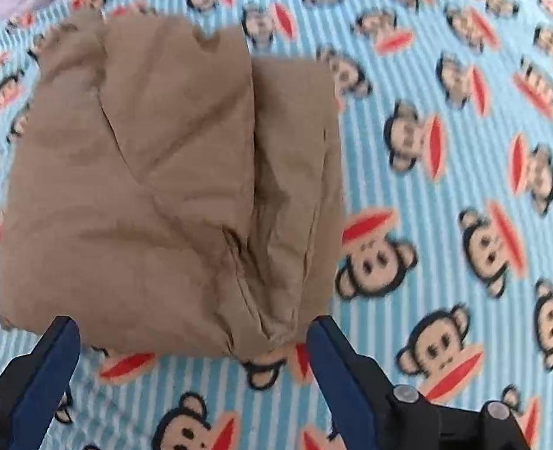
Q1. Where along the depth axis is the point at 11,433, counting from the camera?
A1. Around 52 mm

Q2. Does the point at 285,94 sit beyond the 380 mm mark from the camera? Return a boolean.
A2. False

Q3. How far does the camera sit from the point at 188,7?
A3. Around 420 mm

